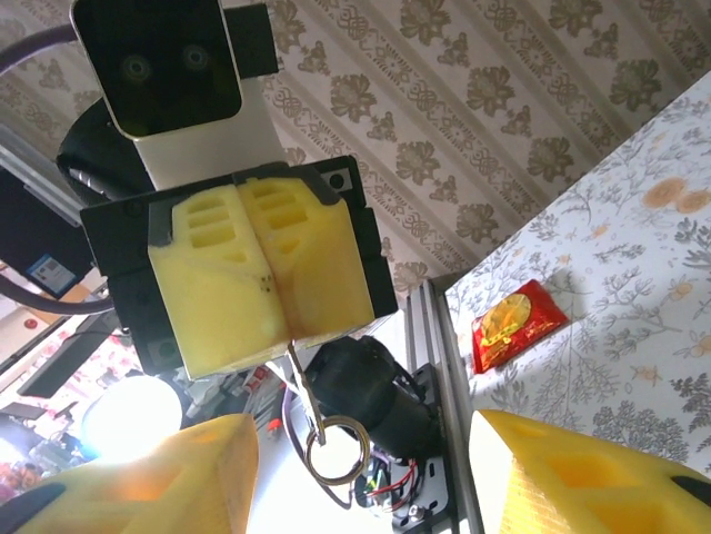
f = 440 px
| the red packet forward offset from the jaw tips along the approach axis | 31 centimetres |
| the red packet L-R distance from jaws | right 17 centimetres |
